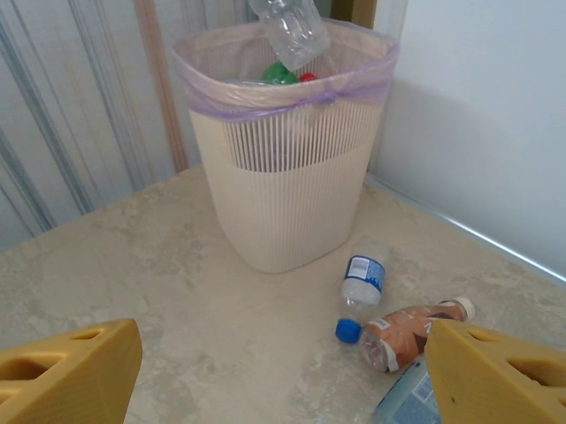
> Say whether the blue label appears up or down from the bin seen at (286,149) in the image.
Down
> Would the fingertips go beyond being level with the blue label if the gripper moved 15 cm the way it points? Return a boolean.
False
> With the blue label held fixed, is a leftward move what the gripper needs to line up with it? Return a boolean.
False
